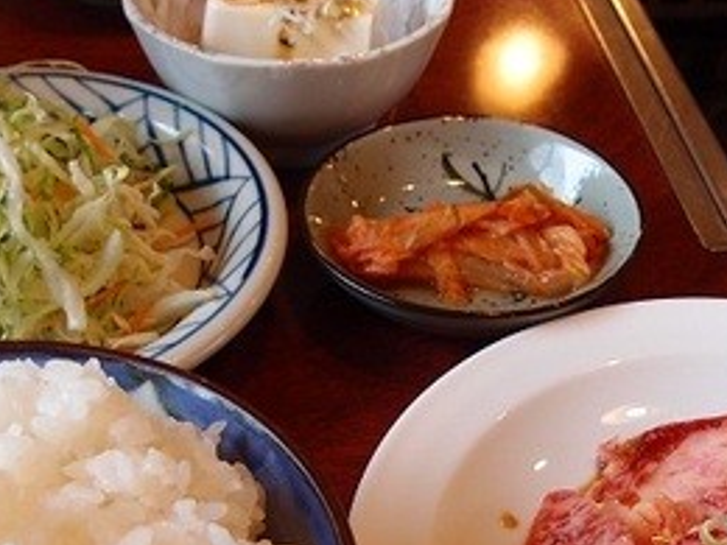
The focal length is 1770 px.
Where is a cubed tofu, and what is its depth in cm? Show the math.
Position in the image: (289, 12)
Edge pixels: (202, 15), (376, 9)
Apparent span = √((376 − 202)² + (15 − 9)²) = 174 px
True span ≈ 6.1 cm
Distance from the camera = focal length × true span / apparent span = 1770 × 6.1 / 174 = 62.1 cm
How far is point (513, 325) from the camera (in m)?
0.56
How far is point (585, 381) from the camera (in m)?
0.55
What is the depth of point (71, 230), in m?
0.57
